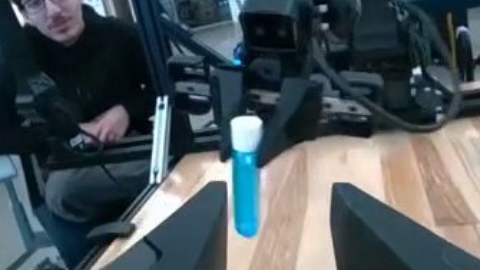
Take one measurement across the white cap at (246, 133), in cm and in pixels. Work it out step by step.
Real span ≈ 2.6 cm
Edge pixels: (246, 115), (246, 151)
Span in pixels = 151 - 115 = 36 px
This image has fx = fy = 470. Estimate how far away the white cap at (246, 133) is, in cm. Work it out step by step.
Depth = focal length × real span / span in pixels = 470 × 2.6 / 36 = 33.9 cm
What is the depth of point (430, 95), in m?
0.702
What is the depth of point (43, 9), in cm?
114.1
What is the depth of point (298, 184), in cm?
59.9
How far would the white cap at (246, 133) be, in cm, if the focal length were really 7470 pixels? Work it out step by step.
Depth = focal length × real span / span in pixels = 7470 × 2.6 / 36 = 539.5 cm
